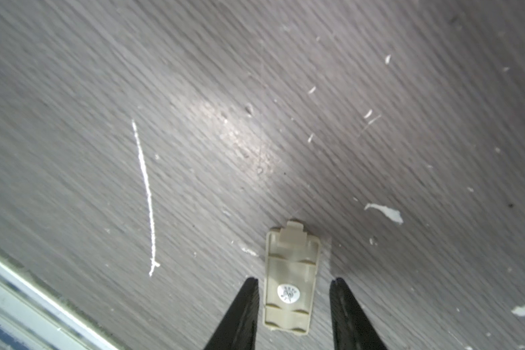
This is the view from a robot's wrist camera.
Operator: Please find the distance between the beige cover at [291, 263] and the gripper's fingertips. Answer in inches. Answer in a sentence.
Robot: The distance from the fingertips to the beige cover at [291, 263] is 0.4 inches.
